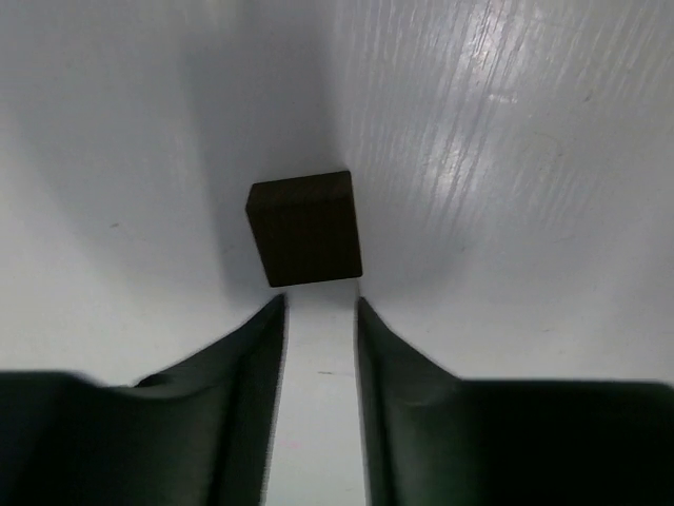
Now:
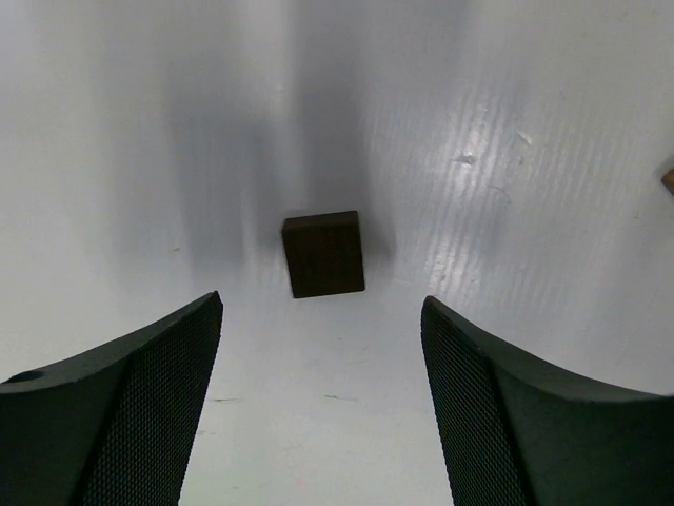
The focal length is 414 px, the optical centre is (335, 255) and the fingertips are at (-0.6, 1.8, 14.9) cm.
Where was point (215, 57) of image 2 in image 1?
out of view
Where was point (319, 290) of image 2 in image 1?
[302, 278]
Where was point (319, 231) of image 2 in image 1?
[298, 207]
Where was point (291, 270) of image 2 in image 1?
[263, 257]
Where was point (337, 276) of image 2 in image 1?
[325, 261]
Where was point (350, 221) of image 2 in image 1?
[340, 192]
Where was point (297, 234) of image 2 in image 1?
[268, 213]
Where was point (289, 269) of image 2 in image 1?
[260, 256]
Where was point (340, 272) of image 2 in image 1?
[329, 256]
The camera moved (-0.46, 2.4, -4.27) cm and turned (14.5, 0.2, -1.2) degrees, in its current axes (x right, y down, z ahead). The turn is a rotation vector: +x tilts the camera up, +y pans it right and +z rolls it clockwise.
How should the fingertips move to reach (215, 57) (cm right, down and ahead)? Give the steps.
Match in image 1: out of view, so can't triangulate
Depth by eye ≈ 14.0 cm
Right of the camera = (x - centre x) × depth / focal length = (215 - 335) × 14.0 / 414 = -4.1 cm
Down from the camera = (y - centre y) × depth / focal length = (57 - 255) × 14.0 / 414 = -6.7 cm
Offset = (right, down, depth) - fingertips = (-4.1, -6.7, 14.0) - (-0.6, 1.8, 14.9) = (-3.5, -8.5, -0.9) cm
Between the fingers? no
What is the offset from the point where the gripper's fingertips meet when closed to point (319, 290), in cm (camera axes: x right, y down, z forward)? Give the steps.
Match in image 1: (302, 278)
Lens distortion: small
Corrected for the turn = (302, 278) rotated by (-14.5, -0.2, 1.2) degrees = (297, 386)
Disparity in y = 386 - 290 = 96 px
Pixels from centre = 386 - 255 = 131 px
Depth = (focal length × move down - pixels from centre × move ahead) / disparity = (414 × 2.4 - 131 × (-4.27)) / 96 = (993.6 - (-559.37)) / 96 = 1552.97 / 96 = 16.2 cm
Right of the camera = (x - centre x) × depth / focal length = (319 - 335) × 16.2 / 414 = -0.6 cm
Down from the camera = (y - centre y) × depth / focal length = (290 - 255) × 16.2 / 414 = 1.4 cm
Offset = (right, down, depth) - fingertips = (-0.6, 1.4, 16.2) - (-0.6, 1.8, 14.9) = (0.0, -0.4, 1.3) cm
Between the fingers? maybe
